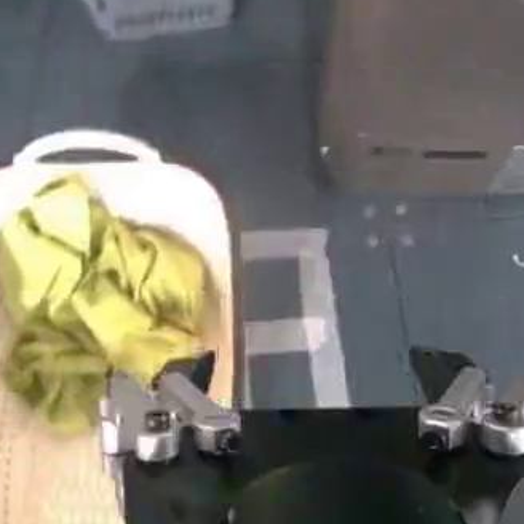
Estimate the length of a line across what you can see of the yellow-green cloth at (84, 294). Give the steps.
True size ≈ 21.8 cm
Opposite edges: (5, 346), (176, 235)
Apparent size = √((176 - 5)² + (346 - 235)²) = 204 px
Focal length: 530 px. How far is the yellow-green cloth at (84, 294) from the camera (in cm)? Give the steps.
Depth = focal length × true size / apparent size = 530 × 21.8 / 204 = 56.6 cm
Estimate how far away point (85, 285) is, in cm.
54.1
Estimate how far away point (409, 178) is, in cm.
68.3
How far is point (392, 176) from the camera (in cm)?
67.9
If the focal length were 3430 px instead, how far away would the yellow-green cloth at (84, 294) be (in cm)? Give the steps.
Depth = focal length × true size / apparent size = 3430 × 21.8 / 204 = 366.5 cm
